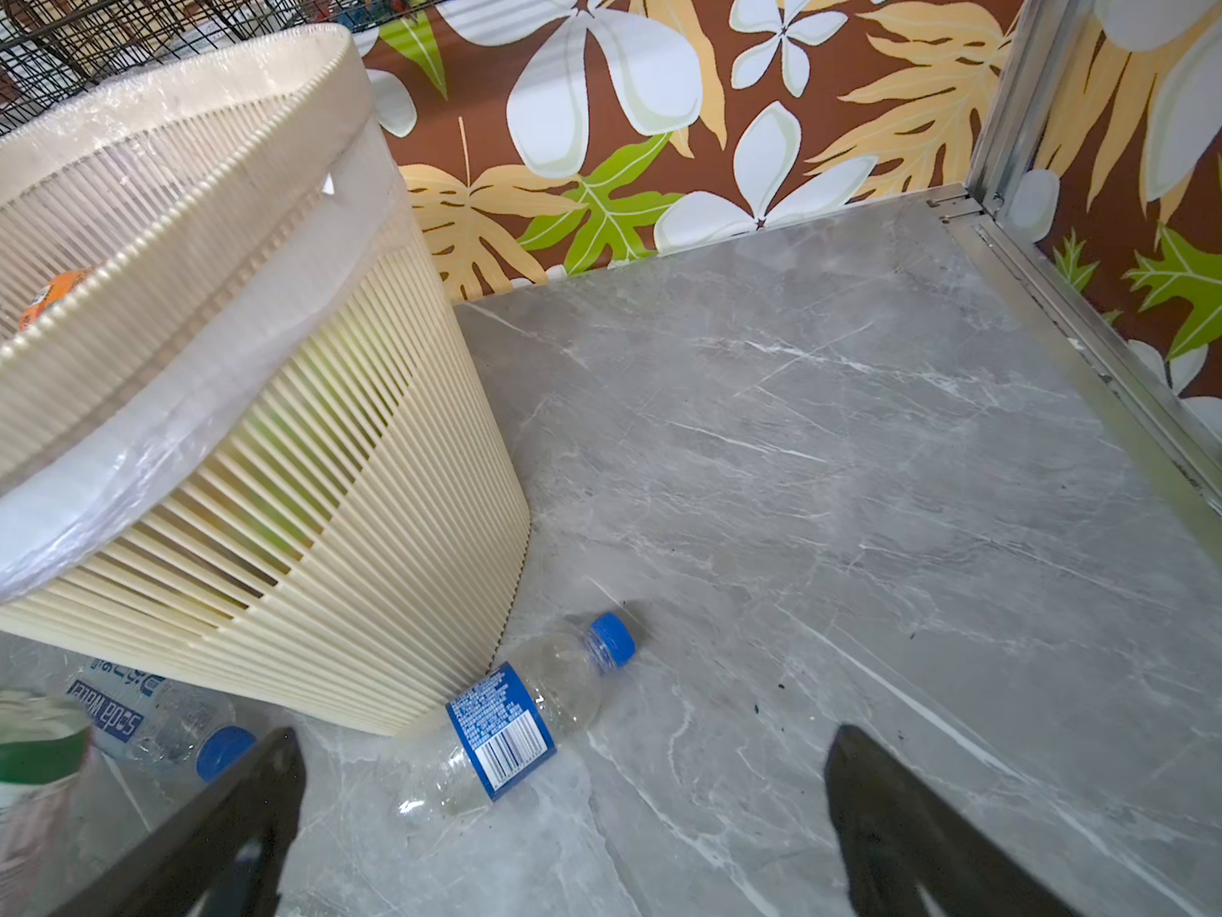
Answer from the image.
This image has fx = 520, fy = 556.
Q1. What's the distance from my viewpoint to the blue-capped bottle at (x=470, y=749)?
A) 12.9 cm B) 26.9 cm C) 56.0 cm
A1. B

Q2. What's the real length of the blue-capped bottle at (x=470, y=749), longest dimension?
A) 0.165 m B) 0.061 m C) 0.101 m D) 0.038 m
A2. A

